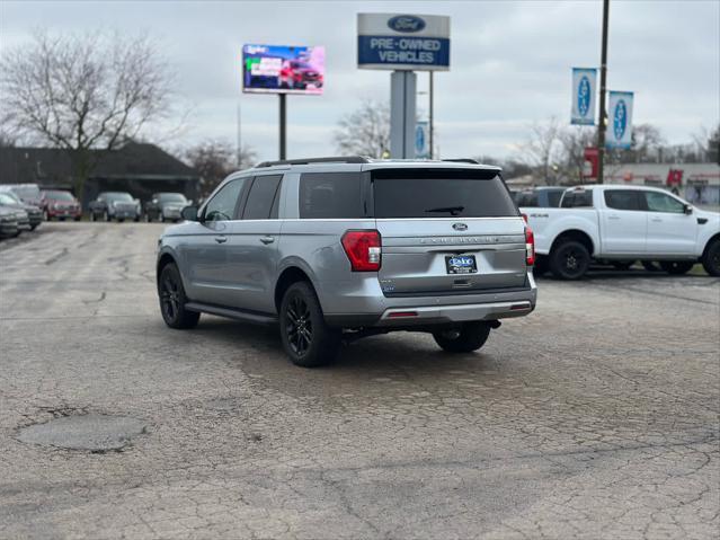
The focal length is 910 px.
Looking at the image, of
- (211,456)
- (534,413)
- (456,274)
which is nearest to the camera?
(211,456)

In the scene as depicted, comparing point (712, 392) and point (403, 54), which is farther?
point (403, 54)

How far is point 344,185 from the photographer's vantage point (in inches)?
310

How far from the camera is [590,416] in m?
6.44

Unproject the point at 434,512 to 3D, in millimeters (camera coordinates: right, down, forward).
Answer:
(370, 1207, 4524)

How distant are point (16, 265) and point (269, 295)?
43.4 feet

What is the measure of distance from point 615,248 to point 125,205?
1363 inches

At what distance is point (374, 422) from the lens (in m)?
6.26

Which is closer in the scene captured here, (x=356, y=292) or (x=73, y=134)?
(x=356, y=292)

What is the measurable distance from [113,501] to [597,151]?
23.5 m

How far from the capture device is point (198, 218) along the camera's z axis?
1014 centimetres

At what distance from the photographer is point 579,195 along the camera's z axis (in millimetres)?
17456

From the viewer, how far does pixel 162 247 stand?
35.8 ft

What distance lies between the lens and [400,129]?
3663 cm

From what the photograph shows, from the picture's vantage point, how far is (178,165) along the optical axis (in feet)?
232

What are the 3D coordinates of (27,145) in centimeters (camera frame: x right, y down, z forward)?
(-2473, -922, 6755)

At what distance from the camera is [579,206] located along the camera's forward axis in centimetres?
1730

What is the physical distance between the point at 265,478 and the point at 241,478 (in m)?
0.13

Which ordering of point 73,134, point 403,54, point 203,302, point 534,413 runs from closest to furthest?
point 534,413 → point 203,302 → point 403,54 → point 73,134

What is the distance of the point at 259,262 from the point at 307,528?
4.65 m

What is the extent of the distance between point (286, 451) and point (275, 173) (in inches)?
154

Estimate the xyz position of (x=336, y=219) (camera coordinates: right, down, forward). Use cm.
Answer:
(-20, -43, 777)

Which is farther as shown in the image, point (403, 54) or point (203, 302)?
point (403, 54)
